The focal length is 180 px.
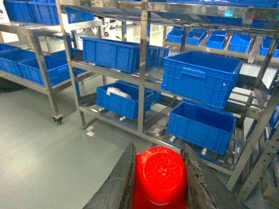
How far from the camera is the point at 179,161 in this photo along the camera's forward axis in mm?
85

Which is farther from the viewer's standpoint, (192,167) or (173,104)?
(173,104)

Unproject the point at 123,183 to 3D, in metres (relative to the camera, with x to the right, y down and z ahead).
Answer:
(-0.007, 0.029, 0.068)

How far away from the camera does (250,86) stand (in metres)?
1.397

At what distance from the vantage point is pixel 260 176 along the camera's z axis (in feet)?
3.256

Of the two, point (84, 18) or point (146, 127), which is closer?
point (146, 127)

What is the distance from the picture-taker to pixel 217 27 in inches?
43.42

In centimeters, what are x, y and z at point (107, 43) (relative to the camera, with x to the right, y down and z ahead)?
(-22.3, -44.0, 116.0)

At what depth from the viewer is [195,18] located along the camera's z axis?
910 mm

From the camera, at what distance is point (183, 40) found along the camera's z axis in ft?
4.998

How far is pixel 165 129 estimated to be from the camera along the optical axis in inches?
57.83

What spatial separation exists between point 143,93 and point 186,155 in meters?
1.020

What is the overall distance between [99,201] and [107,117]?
1.396 metres

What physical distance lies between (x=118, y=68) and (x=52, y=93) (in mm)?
779

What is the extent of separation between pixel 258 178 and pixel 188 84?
2.351ft

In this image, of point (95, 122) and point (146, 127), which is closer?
point (146, 127)

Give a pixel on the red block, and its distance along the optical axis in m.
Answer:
(160, 174), 0.081 m

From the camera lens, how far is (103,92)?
1.490m
